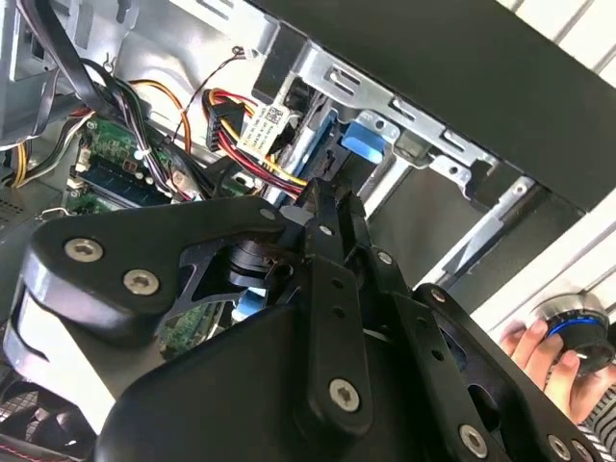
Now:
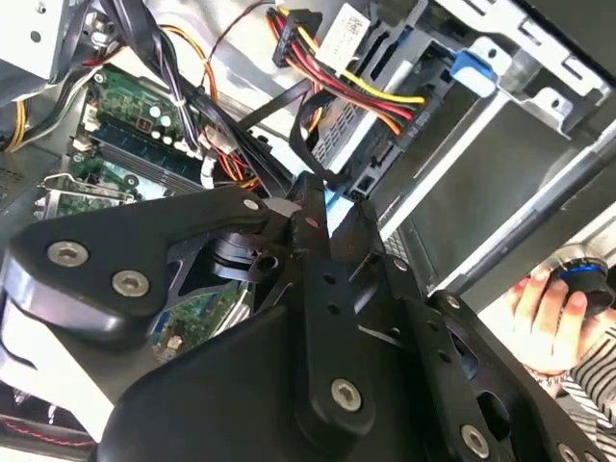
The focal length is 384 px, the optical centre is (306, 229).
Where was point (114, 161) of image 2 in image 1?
[103, 198]
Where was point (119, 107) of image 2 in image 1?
[109, 150]
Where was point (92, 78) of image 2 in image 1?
[84, 125]
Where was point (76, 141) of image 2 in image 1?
[69, 180]
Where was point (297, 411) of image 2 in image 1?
on the gripper
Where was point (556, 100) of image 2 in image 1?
[454, 167]
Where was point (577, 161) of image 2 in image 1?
[482, 225]
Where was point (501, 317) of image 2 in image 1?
hidden
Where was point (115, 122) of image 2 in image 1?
[105, 163]
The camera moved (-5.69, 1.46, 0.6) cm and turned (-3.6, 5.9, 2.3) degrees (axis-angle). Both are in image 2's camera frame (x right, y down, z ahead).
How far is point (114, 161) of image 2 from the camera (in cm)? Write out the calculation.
Same point in image 1: (103, 198)
Lens distortion: small
Without the rotation = (103, 198) rotated by (3.6, -5.9, -2.3) degrees = (46, 180)
Disparity in x = 46 - 114 = -68 px
Pixels from centre = 46 - 306 = -260 px
Depth = (focal length · move right - pixels from centre · move ahead) / disparity = (384 · (-5.69) - (-260) · 0.6) / (-68) = (-2184.96 - (-156)) / (-68) = -2028.96 / (-68) = 29.8 cm
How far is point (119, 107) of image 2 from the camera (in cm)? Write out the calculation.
Same point in image 1: (109, 150)
Lens distortion: small
Without the rotation = (109, 150) rotated by (3.6, -5.9, -2.3) degrees = (49, 128)
Disparity in x = 49 - 119 = -70 px
Pixels from centre = 49 - 306 = -257 px
Depth = (focal length · move right - pixels from centre · move ahead) / disparity = (384 · (-5.69) - (-257) · 0.6) / (-70) = (-2184.96 - (-154.2)) / (-70) = -2030.76 / (-70) = 29.0 cm
